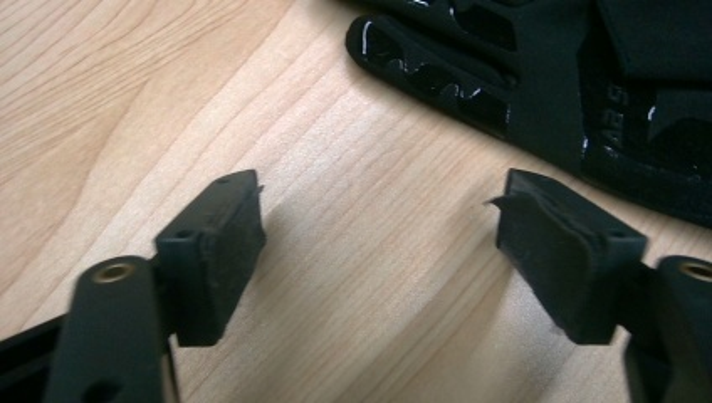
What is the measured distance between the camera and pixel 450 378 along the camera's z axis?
9.5cm

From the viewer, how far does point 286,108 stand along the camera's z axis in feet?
0.392

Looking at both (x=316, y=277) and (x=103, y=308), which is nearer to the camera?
(x=103, y=308)

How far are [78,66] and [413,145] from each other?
118 mm

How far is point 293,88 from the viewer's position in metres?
0.122

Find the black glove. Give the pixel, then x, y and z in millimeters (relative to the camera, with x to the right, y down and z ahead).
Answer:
[536,76], at (54, -38, 108)

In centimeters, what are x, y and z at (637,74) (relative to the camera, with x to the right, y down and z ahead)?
(8.2, -3.7, 10.6)

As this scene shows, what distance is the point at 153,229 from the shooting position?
10.7cm

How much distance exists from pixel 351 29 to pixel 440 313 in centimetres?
9.2

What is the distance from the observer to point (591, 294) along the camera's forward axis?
0.221 ft

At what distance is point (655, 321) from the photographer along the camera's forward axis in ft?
0.200

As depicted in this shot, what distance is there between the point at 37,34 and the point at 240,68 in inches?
2.96

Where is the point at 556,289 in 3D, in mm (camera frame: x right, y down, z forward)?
(41, 18, 75)

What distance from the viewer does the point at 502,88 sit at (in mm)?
110

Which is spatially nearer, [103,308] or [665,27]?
[103,308]

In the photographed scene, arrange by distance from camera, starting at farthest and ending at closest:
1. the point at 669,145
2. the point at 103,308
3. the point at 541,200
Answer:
1. the point at 669,145
2. the point at 541,200
3. the point at 103,308

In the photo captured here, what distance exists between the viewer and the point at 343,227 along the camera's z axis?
107mm
